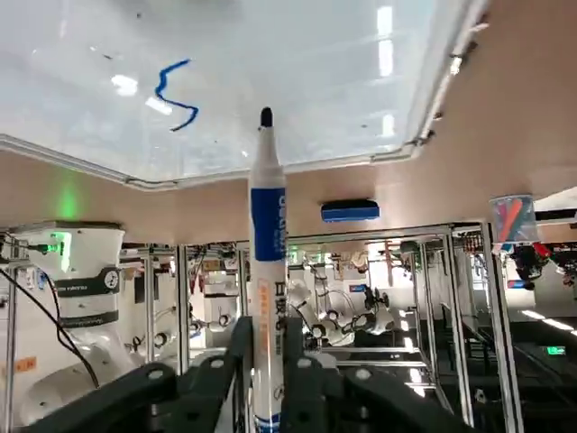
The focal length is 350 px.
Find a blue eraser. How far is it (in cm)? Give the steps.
Position in the image: (343, 209)
Edges: (321, 211), (378, 209)
Size in pixels = sqrt((378 - 321)**2 + (211 - 209)**2) = 57 px
Real size ~ 10.6 cm
Depth = focal length * real size / size in pixels = 350 * 10.6 / 57 = 65.1 cm
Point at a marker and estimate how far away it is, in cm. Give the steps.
Position in the image: (267, 295)
Edges: (251, 270), (286, 270)
Size in pixels = 286 - 251 = 35 px
Real size ~ 1.4 cm
Depth = focal length * real size / size in pixels = 350 * 1.4 / 35 = 14.0 cm
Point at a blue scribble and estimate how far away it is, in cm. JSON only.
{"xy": [171, 68], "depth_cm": 17.0}
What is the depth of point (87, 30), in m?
0.139
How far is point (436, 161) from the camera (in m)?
0.401
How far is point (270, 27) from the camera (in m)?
0.145
